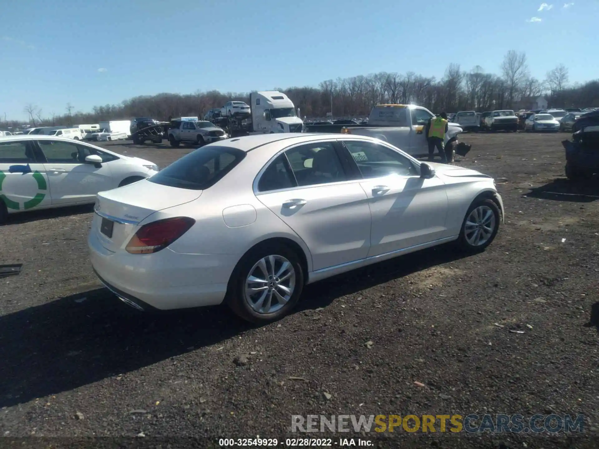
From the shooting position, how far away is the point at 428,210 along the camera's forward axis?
17.4 ft

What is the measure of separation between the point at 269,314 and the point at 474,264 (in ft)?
9.04

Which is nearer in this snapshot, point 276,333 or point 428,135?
point 276,333

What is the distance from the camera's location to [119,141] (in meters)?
49.5

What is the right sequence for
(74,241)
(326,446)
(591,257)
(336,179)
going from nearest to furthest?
(326,446) < (336,179) < (591,257) < (74,241)

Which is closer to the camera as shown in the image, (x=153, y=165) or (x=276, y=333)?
(x=276, y=333)

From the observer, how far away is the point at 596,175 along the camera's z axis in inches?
458

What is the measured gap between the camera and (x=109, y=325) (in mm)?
4289

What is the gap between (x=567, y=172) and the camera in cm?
1112

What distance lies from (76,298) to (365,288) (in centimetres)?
299

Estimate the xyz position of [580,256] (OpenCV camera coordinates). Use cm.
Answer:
(344, 40, 582)

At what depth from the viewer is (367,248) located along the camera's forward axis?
482cm

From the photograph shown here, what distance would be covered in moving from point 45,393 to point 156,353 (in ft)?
2.66

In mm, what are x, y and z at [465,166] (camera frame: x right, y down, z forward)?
(5309, -1866, 15250)

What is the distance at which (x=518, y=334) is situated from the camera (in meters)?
3.94

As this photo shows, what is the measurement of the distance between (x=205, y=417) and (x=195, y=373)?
0.55 meters

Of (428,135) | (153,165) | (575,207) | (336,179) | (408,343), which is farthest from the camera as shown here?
(428,135)

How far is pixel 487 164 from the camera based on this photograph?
1597cm

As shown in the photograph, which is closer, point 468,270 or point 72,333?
point 72,333

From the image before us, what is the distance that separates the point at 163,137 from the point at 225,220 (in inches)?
1569

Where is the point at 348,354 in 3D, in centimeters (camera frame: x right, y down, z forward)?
(38, 101, 368)

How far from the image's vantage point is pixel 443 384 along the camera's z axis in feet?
10.7

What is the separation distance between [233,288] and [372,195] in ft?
5.81
